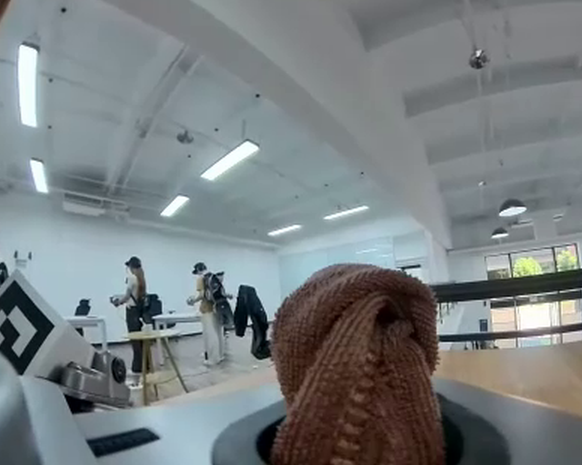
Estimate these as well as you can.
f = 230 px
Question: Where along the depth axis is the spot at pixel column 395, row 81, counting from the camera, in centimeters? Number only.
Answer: 270.7

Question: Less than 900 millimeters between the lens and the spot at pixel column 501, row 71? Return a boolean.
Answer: false

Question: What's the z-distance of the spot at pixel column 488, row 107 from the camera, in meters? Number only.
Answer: 2.513

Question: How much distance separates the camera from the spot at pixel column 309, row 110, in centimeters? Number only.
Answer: 145.3

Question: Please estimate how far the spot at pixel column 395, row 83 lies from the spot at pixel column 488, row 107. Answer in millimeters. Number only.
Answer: 1621

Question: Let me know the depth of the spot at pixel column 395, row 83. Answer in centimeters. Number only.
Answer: 272.7

